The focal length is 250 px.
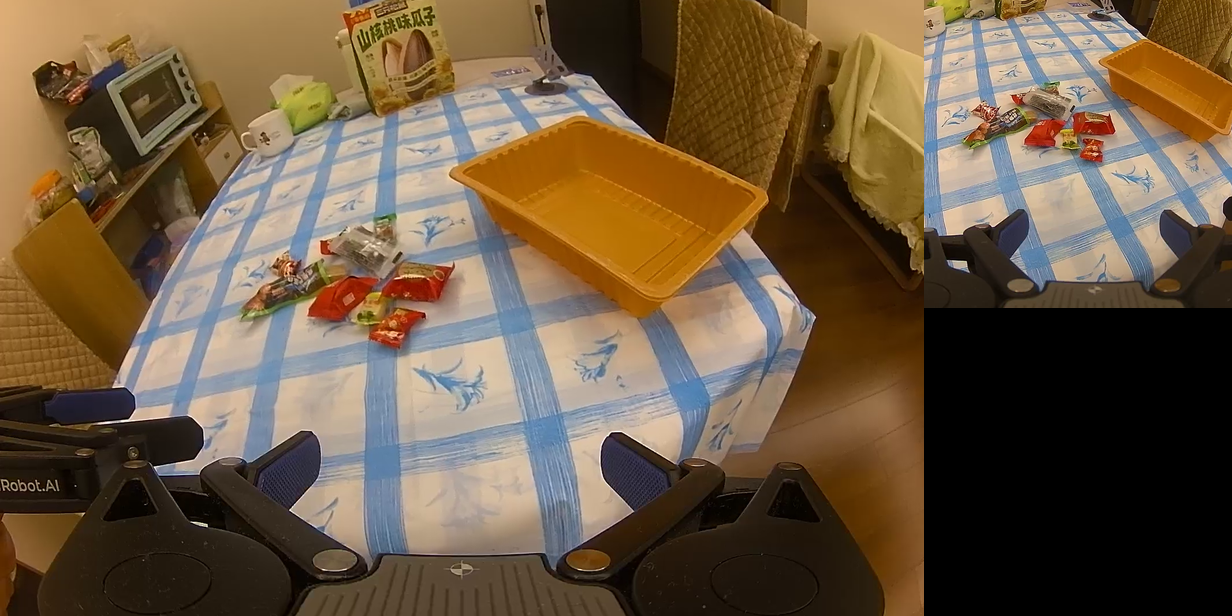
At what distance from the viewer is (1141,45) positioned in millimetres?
549

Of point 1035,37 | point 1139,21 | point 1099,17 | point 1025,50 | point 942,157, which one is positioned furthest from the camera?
point 1139,21

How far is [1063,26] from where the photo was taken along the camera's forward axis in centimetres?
71.6

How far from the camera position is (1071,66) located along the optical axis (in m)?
0.56

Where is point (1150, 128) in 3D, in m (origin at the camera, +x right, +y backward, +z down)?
(0.132, -0.445, -0.047)

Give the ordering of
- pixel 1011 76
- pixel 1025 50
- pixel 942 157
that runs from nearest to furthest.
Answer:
pixel 942 157
pixel 1011 76
pixel 1025 50

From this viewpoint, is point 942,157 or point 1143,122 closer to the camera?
point 942,157

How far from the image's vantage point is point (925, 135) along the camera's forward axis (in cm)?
38.1

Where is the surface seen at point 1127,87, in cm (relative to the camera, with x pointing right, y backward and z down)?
(9.3, -46.3, -12.8)

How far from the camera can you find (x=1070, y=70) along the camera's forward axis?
54.3 centimetres

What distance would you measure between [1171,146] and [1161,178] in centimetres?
8.0

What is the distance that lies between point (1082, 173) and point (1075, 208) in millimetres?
59

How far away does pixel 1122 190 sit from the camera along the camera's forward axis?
0.35 m

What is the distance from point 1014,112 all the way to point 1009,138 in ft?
0.15

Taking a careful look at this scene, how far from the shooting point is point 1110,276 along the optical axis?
272mm

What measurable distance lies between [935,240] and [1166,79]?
59.6 cm

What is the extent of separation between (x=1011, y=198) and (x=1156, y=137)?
265 millimetres

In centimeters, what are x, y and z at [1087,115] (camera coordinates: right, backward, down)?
(1.6, -40.4, -6.2)

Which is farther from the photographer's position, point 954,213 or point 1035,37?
point 1035,37

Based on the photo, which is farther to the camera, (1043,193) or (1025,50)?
(1025,50)

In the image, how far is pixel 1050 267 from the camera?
274mm

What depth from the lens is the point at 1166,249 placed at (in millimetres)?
298

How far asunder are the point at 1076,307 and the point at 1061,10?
37.47 inches
